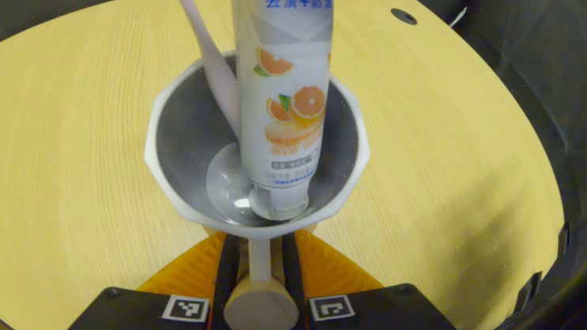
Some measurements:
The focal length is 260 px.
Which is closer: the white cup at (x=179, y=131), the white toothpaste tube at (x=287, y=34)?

The white toothpaste tube.

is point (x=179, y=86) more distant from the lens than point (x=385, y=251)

No.

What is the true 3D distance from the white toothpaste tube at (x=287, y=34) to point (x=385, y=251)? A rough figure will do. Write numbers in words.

Nineteen centimetres.

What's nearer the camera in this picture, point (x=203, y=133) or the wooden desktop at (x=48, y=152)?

Point (x=203, y=133).

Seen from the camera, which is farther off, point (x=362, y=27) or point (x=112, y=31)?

Point (x=362, y=27).

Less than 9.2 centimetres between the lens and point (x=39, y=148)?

No.

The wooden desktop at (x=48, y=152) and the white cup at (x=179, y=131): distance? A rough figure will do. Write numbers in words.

Eighteen centimetres.

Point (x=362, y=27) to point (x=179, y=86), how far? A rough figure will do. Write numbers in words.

Thirty-one centimetres.

